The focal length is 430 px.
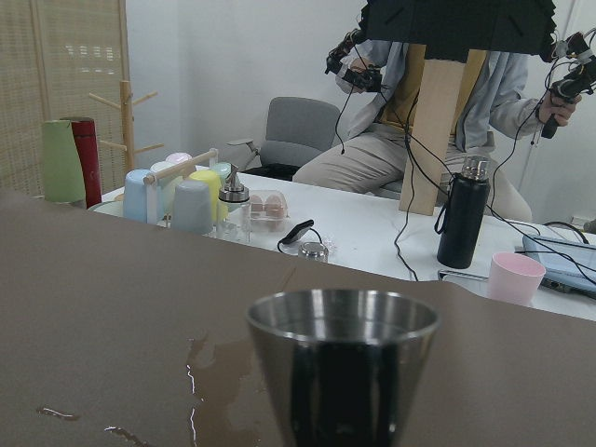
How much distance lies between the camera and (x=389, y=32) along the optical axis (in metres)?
1.06

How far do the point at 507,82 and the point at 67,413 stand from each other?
1548 millimetres

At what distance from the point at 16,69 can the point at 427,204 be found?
4.362ft

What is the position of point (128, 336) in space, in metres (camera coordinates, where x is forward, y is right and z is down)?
(0.452, -0.177, 0.116)

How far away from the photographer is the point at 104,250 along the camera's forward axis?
618 millimetres

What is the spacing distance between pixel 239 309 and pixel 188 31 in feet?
7.75

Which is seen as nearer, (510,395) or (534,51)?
(510,395)

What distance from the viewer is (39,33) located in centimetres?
142.1

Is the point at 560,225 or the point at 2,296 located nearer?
the point at 2,296

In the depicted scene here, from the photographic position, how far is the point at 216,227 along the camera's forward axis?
0.75 m

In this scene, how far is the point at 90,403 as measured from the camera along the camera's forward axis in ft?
1.21

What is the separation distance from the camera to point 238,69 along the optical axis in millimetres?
2482

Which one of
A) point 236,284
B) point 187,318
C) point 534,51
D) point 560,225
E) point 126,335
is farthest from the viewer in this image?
point 560,225

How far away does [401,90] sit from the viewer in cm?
154.0

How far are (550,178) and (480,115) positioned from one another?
1.06m

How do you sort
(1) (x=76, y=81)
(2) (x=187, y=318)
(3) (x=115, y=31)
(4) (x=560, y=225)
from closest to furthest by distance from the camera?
(2) (x=187, y=318), (4) (x=560, y=225), (1) (x=76, y=81), (3) (x=115, y=31)

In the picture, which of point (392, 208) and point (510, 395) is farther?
point (392, 208)

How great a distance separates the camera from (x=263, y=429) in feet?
1.18

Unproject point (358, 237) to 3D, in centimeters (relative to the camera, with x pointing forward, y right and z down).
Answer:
(100.1, 14.0, 2.5)

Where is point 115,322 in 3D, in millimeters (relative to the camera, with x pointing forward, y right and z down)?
(471, -199, 105)

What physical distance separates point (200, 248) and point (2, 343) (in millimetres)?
282

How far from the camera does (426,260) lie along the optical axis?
91.7 cm

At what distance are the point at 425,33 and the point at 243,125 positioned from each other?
5.533ft
